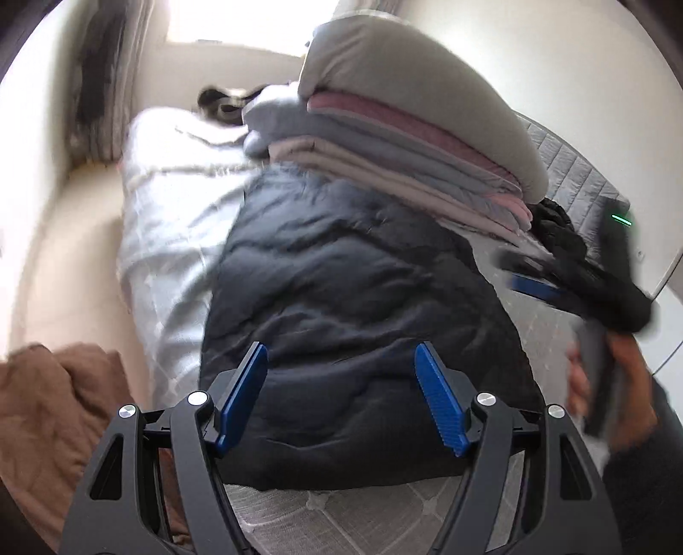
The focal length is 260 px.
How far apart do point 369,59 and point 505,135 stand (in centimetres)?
39.5

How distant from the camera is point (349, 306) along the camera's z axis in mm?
167

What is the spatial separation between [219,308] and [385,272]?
117 millimetres

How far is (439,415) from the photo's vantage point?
79mm

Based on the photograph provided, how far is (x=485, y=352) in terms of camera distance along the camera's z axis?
6.73 inches

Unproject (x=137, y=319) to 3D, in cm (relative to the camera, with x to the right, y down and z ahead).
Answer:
(-20.9, 4.2, 21.6)

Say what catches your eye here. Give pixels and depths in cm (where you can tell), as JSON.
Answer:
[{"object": "grey quilted mattress", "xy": [342, 512]}, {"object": "sleeve", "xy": [646, 491]}, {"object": "white patterned bedspread", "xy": [171, 205], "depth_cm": 36.3}, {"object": "crumpled brown fabric", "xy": [46, 418]}, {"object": "dark navy quilted puffer jacket", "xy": [342, 299], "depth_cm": 16.9}]

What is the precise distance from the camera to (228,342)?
0.483 feet

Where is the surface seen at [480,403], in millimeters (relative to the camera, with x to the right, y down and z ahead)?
(43, 37, 65)

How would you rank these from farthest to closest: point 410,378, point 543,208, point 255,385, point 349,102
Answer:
point 543,208
point 349,102
point 410,378
point 255,385

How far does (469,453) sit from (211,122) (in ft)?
3.571

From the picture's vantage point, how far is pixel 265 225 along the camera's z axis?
0.212 m

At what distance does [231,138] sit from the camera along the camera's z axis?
2.147 ft

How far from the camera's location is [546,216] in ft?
3.250

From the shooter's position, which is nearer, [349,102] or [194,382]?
[194,382]

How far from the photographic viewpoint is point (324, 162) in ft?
1.718

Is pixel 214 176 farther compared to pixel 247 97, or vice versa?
pixel 247 97

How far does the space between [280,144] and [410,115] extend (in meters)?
0.297
